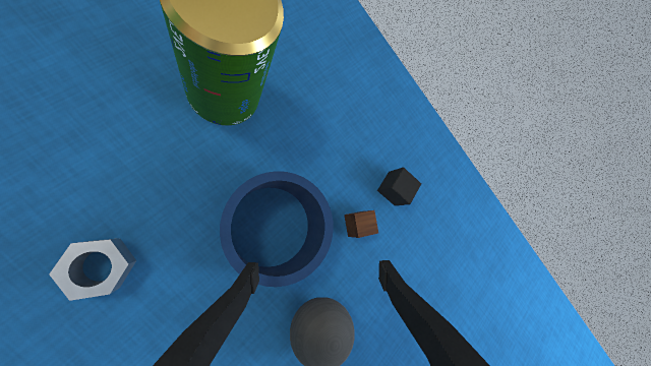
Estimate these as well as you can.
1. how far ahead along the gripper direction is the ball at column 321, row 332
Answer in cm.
Around 1.9 cm
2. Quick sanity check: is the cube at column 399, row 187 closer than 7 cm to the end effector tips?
No
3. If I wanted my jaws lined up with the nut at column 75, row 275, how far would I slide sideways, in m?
0.175 m left
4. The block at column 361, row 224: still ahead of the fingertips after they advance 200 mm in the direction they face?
No
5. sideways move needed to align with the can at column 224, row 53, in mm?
51 mm left
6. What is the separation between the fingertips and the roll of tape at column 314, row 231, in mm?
Around 73 mm
